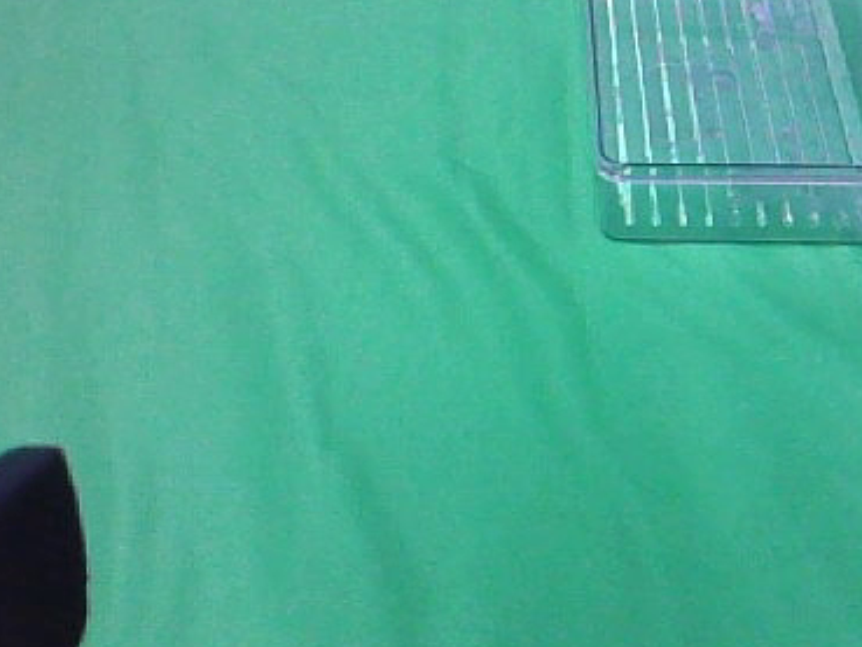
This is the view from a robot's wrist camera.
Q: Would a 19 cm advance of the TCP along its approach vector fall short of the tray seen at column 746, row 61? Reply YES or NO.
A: YES.
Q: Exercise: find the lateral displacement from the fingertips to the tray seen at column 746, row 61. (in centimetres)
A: Maybe 10.1 cm to the right.
